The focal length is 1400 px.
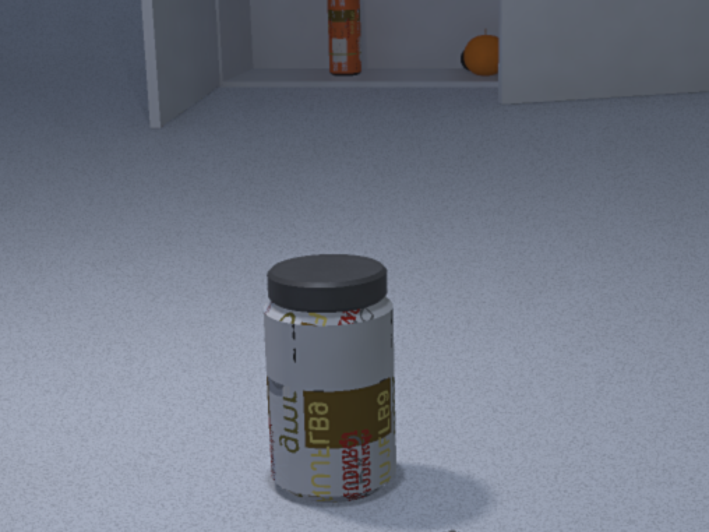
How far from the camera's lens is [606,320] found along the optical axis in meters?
0.978

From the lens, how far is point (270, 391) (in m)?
0.693

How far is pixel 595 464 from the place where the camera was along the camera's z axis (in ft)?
2.396

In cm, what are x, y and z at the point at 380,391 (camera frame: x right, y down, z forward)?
(1.3, 6.2, 68.4)

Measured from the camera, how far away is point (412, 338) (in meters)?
0.950

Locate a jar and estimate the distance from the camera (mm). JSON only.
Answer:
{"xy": [330, 377], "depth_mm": 670}

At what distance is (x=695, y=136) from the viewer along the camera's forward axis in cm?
170.2

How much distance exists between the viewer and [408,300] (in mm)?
1039

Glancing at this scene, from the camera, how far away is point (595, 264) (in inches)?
44.35

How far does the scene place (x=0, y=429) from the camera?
80.4 centimetres

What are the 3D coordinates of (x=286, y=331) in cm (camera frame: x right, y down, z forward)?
(-3.3, 3.2, 67.1)
